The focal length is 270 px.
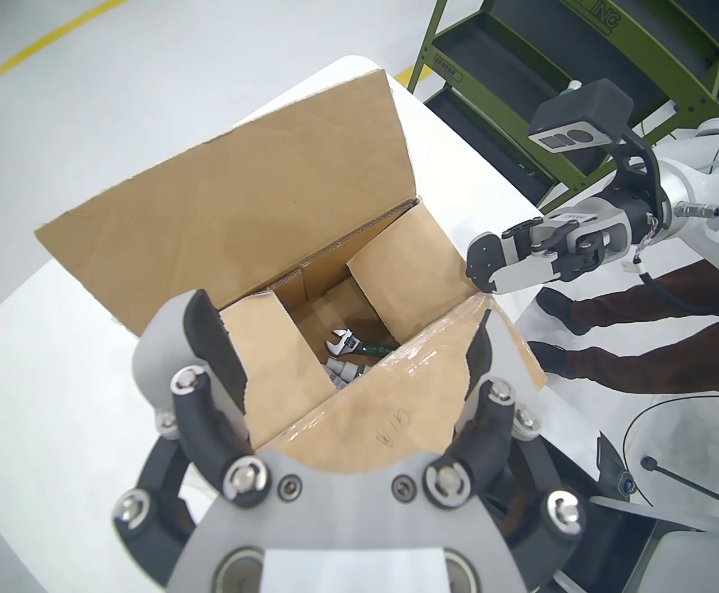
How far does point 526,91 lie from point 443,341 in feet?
3.450

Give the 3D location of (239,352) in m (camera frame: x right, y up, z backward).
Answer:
(-0.101, -0.048, -0.245)

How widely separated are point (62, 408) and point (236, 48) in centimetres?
167.3

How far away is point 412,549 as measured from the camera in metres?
0.052

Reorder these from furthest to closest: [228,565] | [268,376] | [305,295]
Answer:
[305,295] > [268,376] > [228,565]

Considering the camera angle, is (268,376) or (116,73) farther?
(116,73)

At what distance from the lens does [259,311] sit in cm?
25.3

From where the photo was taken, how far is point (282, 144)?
22.0cm

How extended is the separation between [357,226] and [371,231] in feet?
0.083

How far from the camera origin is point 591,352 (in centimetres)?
93.6

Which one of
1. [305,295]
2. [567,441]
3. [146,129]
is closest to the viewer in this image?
[305,295]

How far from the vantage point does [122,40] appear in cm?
119.9

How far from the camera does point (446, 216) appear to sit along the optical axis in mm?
486

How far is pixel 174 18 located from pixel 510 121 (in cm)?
177.1

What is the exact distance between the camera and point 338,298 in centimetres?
42.9

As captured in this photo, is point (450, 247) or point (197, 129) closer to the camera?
point (450, 247)

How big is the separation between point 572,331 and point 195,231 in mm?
1410

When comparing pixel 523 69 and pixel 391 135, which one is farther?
pixel 523 69

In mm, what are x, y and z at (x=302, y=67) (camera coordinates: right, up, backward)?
(-231, 1133, -1251)

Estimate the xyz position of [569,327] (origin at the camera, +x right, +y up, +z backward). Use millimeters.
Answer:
(937, -113, -1108)

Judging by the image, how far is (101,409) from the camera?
357 mm

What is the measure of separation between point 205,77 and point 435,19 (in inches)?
41.87

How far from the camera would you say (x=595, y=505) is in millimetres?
566
